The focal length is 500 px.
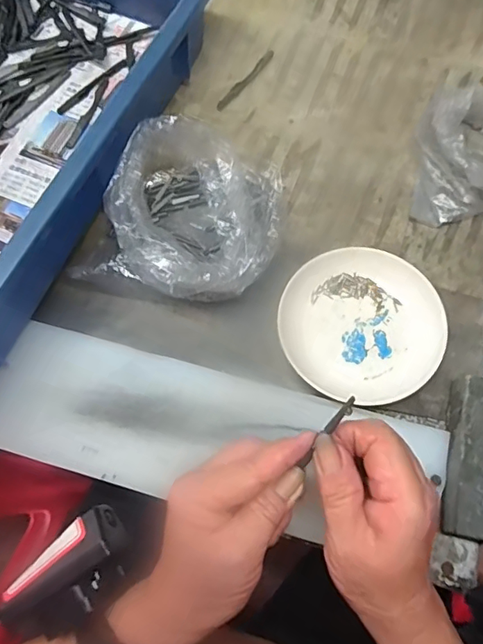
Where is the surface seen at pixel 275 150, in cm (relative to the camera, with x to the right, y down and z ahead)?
(2.9, -14.9, 43.6)

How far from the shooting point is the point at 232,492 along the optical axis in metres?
0.255

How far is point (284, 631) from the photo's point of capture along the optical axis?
1.295 ft

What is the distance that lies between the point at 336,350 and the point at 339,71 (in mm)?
275

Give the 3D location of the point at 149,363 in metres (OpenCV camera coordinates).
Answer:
(-0.067, 0.030, 0.363)

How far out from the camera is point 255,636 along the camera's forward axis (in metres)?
0.393

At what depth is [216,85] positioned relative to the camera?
0.461 meters

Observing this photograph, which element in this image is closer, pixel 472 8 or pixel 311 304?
pixel 311 304

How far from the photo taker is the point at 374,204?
42.0 cm

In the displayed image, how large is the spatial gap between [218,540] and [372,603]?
8.4 cm

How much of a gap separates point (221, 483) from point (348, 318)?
0.177 meters

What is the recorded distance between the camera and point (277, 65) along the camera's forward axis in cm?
46.8

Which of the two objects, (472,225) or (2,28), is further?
(2,28)

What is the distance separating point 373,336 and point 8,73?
399mm

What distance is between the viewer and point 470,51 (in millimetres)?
471

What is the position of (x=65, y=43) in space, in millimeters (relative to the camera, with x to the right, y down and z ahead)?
(-165, -261, 468)

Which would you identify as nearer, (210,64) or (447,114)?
(447,114)

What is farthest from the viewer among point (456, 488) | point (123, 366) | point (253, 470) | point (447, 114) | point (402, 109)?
point (402, 109)

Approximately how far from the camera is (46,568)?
0.267m

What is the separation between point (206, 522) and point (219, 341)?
0.157 m

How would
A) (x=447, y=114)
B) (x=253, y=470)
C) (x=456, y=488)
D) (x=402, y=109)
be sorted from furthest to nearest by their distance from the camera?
(x=402, y=109)
(x=447, y=114)
(x=456, y=488)
(x=253, y=470)

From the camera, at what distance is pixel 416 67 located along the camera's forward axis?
1.529 ft

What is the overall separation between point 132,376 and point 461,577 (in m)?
0.257
